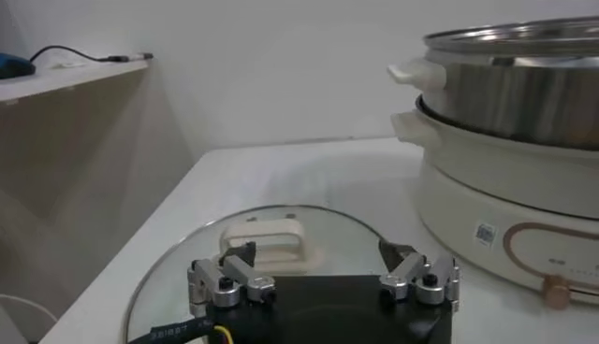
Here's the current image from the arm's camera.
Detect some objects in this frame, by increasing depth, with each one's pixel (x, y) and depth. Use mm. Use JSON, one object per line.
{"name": "stainless steel steamer pot", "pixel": [537, 82], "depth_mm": 213}
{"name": "white electric cooker", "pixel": [505, 119], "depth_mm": 238}
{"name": "white shelf", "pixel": [9, 94], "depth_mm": 366}
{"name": "glass pot lid", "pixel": [334, 242], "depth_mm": 369}
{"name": "glass pot lid", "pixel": [553, 32], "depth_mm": 391}

